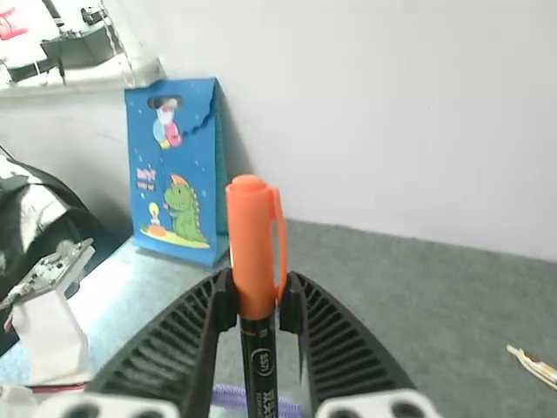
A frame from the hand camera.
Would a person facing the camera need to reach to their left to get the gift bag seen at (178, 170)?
No

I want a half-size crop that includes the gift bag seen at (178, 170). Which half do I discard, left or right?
Right

